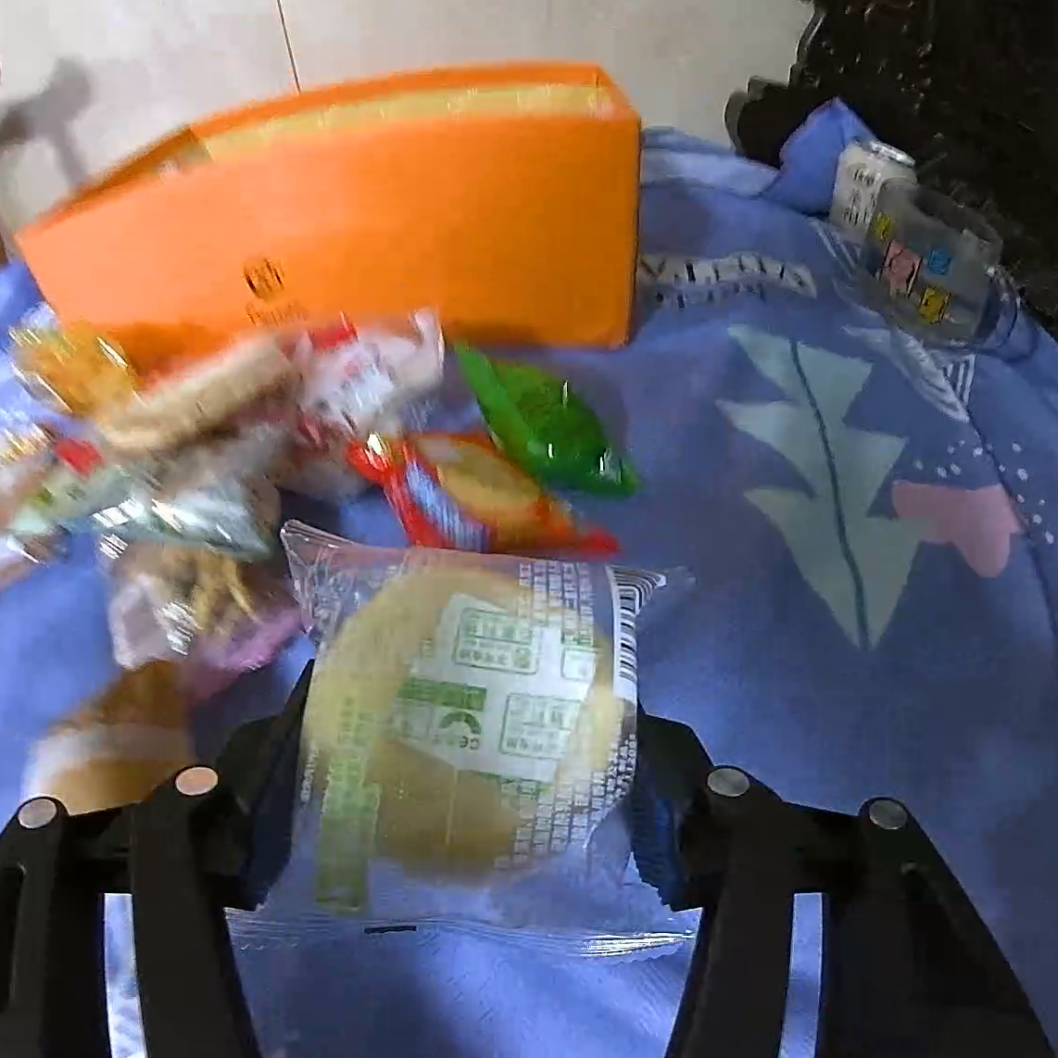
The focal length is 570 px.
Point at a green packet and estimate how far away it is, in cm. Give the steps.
Location: (536, 420)
Endpoints: (481, 352), (600, 493)
Apparent size = √((600 - 481)² + (493 - 352)²) = 185 px
Actual size ≈ 6.6 cm
Distance = focal length × actual size / apparent size = 570 × 6.6 / 185 = 20.3 cm
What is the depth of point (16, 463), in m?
0.227
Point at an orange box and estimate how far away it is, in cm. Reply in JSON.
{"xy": [480, 194], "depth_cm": 20.3}
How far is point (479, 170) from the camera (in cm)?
19.5
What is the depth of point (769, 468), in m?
0.196
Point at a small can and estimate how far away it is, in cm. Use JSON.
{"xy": [866, 165], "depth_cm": 26.0}
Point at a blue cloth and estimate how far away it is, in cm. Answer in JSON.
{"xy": [943, 604], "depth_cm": 15.3}
